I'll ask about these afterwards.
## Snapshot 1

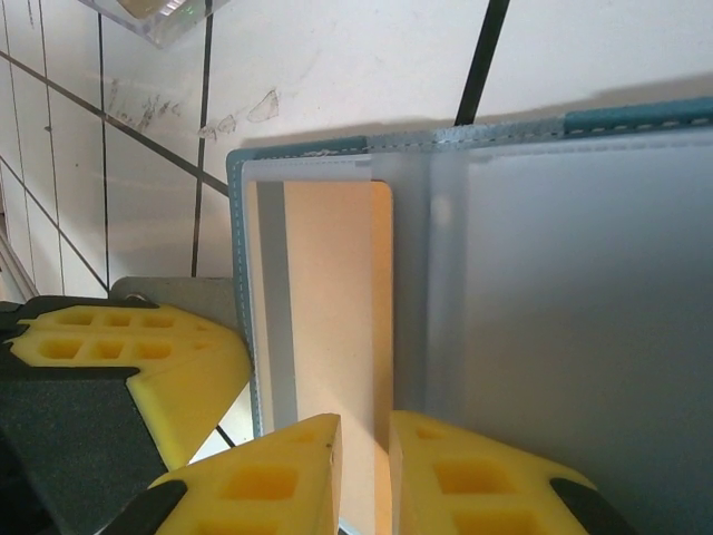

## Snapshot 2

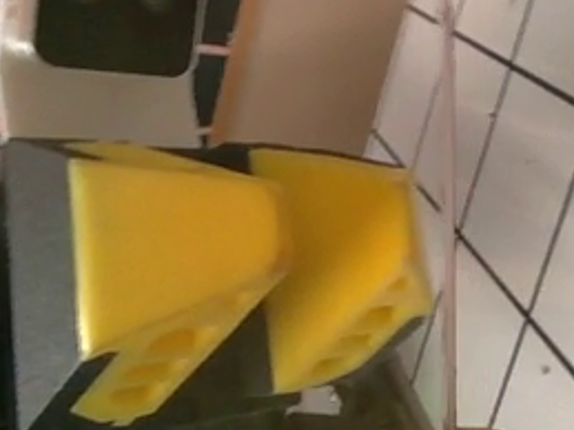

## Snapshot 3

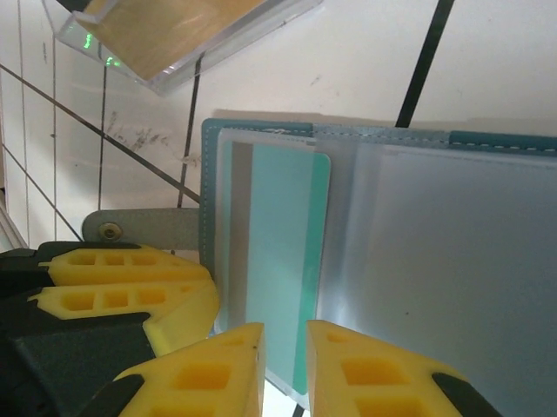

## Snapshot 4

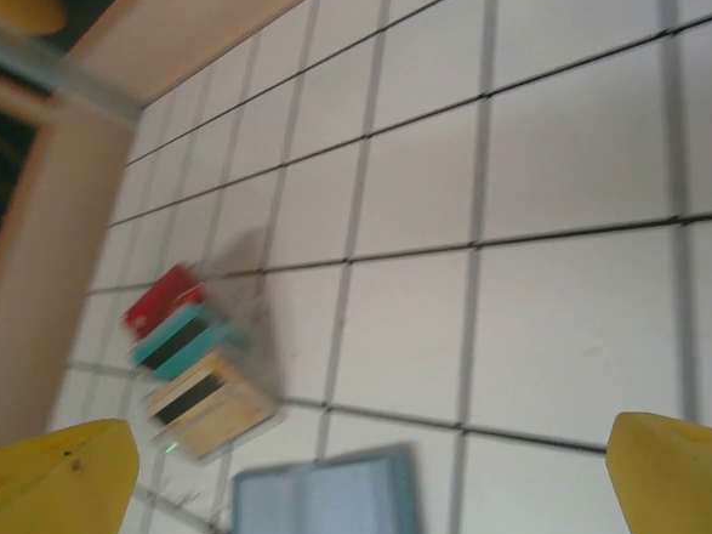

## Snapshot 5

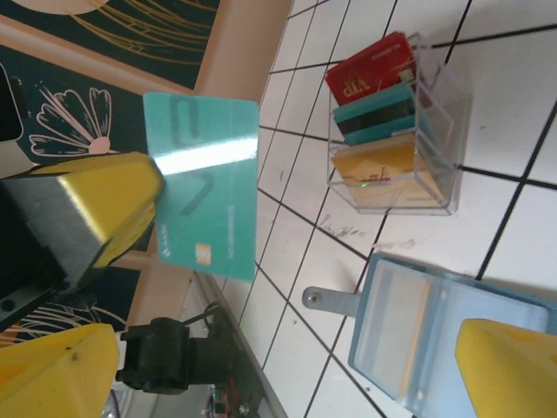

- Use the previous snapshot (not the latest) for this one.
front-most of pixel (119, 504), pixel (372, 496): pixel (119, 504)
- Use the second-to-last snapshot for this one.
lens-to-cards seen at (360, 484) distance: 0.271 m
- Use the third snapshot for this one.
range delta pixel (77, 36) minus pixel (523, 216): 0.068 m
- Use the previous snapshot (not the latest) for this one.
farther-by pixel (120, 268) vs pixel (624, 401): 0.420 m
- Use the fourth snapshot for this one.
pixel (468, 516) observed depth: 0.230 m
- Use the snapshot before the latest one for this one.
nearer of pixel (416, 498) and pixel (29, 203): pixel (416, 498)
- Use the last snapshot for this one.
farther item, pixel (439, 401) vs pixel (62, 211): pixel (439, 401)
